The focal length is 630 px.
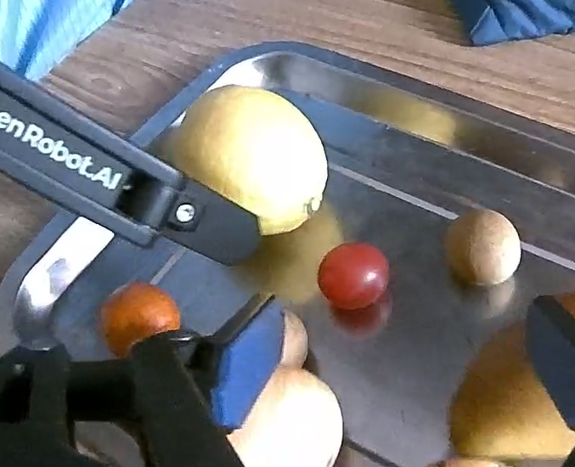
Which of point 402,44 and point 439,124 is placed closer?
point 439,124

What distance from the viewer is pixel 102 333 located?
0.744 feet

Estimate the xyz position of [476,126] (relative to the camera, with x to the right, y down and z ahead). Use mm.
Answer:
(81, -46, 262)

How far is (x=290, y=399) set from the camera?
17.5 centimetres

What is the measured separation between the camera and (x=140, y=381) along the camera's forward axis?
0.09 meters

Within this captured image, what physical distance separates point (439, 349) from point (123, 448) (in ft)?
0.37

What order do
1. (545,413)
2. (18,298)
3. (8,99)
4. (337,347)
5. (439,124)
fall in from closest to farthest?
1. (8,99)
2. (545,413)
3. (337,347)
4. (18,298)
5. (439,124)

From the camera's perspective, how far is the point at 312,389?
0.593 feet

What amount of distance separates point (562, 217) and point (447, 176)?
0.05m

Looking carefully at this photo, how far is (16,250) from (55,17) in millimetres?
142

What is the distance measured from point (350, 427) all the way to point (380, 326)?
0.04m

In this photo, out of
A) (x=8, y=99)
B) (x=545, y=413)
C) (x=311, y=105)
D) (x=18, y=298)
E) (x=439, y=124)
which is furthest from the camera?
(x=311, y=105)

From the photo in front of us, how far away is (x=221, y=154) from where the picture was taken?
0.23 metres

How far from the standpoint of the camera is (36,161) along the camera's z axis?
0.456 feet

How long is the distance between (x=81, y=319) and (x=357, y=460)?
12.5 cm

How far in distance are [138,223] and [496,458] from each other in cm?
12.0

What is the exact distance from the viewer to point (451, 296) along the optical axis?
0.754 ft

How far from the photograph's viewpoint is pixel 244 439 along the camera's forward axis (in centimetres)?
17.0

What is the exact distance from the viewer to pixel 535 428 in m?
0.16

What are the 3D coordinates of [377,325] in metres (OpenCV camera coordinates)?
(0.032, 0.034, 0.229)

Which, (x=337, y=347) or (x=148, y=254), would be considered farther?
(x=148, y=254)

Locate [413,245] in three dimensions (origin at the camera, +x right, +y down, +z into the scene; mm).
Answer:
(49, 5, 246)

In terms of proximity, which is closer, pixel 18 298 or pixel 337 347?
pixel 337 347
